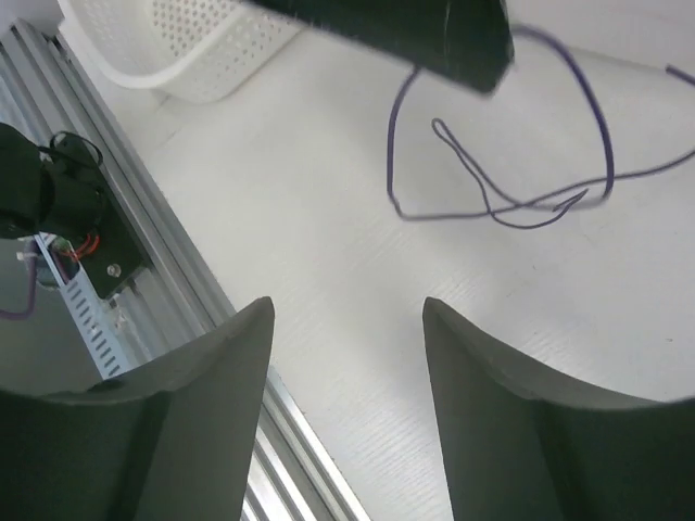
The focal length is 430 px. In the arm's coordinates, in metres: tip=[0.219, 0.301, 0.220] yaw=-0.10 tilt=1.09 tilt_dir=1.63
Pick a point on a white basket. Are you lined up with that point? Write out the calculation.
White basket: at (203, 42)
Going straight down, the gripper lands at: (424, 331)
Error right in the image: about -0.156 m
Error up in the image: about 0.230 m
Image right, in the arm's axes = (cos(yaw), sin(yaw)) = (cos(-0.10), sin(-0.10)) = (0.995, -0.100)
Image up, in the arm's axes = (-sin(yaw), cos(yaw)) = (0.100, 0.995)
Move = error right * image right + error up * image up = -0.156 * (0.995, -0.100) + 0.230 * (0.100, 0.995) = (-0.132, 0.244) m
Target = tip + move = (0.219, 0.301) + (-0.132, 0.244) = (0.087, 0.545) m
Distance to move = sqrt((-0.132)^2 + 0.244^2) = 0.277 m
Lined up (within 0.02 m)? 0.277 >= 0.02, so no
